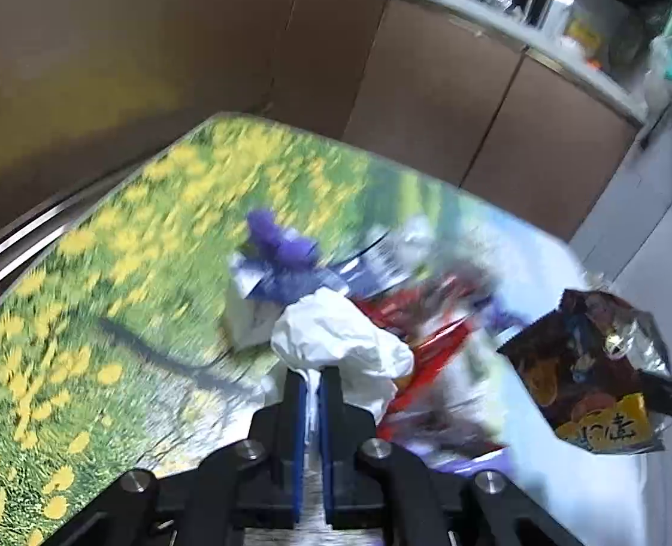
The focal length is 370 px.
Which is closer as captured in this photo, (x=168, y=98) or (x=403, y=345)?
(x=403, y=345)

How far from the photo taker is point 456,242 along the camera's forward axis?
0.41 m

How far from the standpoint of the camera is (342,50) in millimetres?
837

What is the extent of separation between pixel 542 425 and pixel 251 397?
0.24 meters

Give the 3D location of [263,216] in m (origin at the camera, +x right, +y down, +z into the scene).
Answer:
(-0.056, -0.044, 0.281)

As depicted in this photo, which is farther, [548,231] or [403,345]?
[548,231]

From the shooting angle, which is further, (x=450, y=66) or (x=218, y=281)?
(x=450, y=66)

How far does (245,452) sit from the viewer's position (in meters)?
0.07

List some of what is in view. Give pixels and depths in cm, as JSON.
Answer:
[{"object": "crumpled white tissue", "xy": [343, 344], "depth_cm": 11.9}, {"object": "dark foil snack bag", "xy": [589, 362], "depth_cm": 15.2}]

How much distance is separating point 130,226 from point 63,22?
20.6cm

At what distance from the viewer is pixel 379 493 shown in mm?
67

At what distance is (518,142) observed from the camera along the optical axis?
40.80 inches

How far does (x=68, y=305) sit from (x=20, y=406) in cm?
8.4

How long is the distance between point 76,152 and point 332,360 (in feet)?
1.19

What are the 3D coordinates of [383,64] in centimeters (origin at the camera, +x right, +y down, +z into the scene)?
(16.2, -68.0, 106.2)

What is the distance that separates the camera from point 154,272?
0.26 metres

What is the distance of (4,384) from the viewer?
15.1cm

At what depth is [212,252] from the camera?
28.6 centimetres
